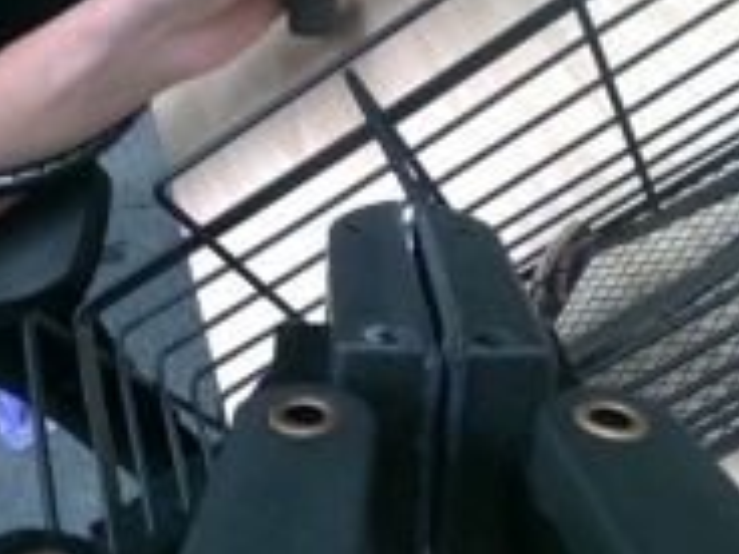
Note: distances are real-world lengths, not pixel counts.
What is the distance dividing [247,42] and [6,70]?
10.8 cm

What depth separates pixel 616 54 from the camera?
352 millimetres

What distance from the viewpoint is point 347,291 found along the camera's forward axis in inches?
3.58

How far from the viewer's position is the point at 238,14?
0.376 metres

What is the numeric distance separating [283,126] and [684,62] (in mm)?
181

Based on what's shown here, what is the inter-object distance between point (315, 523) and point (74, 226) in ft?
1.212

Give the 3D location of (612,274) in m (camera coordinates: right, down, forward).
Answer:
(0.084, -0.001, 0.309)

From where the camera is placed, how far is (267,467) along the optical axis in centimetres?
6.7

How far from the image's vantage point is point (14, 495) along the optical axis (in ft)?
4.139

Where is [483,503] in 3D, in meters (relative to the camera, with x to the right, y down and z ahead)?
(0.010, 0.021, 0.084)

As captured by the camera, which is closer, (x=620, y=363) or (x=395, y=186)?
(x=620, y=363)

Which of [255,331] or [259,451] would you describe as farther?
[255,331]

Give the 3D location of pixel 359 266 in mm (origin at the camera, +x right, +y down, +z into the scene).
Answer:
(-1, -1, 96)

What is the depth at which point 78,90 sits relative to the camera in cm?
37.5

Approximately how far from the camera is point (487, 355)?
0.079 meters

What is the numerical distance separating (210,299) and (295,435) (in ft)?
1.056

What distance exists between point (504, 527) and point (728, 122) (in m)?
0.272

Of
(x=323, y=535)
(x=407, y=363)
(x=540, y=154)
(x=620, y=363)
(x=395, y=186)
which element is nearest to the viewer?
(x=323, y=535)

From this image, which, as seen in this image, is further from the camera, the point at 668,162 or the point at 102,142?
the point at 102,142

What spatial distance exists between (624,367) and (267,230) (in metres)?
0.171

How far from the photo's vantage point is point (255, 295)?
0.368 m

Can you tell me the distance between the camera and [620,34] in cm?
35.5

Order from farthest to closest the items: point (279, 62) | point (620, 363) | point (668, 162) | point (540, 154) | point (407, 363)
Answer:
point (279, 62), point (540, 154), point (668, 162), point (620, 363), point (407, 363)
